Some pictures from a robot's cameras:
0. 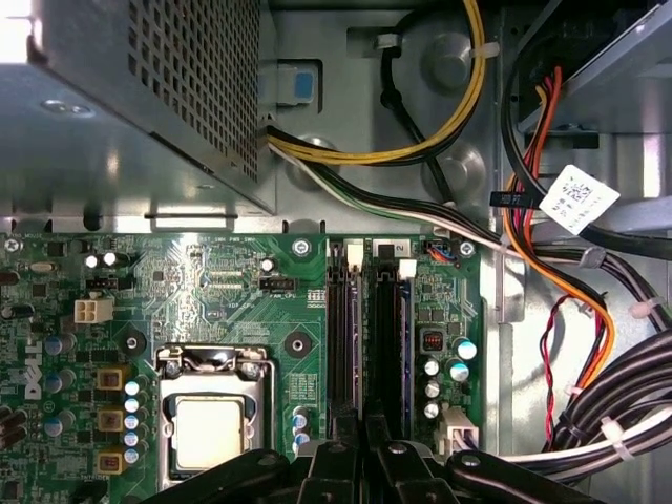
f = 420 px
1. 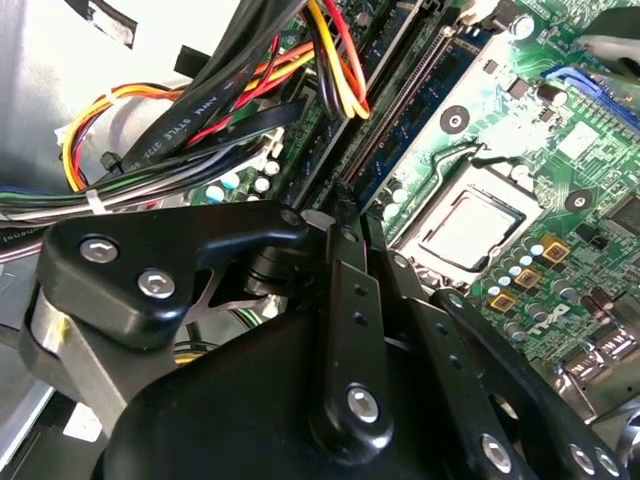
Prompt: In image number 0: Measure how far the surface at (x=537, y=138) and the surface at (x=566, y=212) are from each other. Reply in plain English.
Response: Measured point to point, the surface at (x=537, y=138) and the surface at (x=566, y=212) are 51 mm apart.

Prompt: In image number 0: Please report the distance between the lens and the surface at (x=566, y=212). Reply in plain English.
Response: From the lens, the surface at (x=566, y=212) is about 109 mm away.

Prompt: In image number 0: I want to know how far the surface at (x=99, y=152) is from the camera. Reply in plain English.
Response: Looking through the camera, the surface at (x=99, y=152) is about 83 mm away.

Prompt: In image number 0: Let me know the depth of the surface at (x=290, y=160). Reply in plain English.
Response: The range from the camera to the surface at (x=290, y=160) is 176 mm.

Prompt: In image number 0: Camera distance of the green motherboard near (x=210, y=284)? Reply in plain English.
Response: Along the camera's viewing axis, the green motherboard near (x=210, y=284) is 186 mm out.

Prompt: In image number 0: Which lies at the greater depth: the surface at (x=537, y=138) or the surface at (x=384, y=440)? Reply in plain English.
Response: Checking the surface at (x=537, y=138) against the surface at (x=384, y=440), the farther from the camera turns out to be the surface at (x=537, y=138).

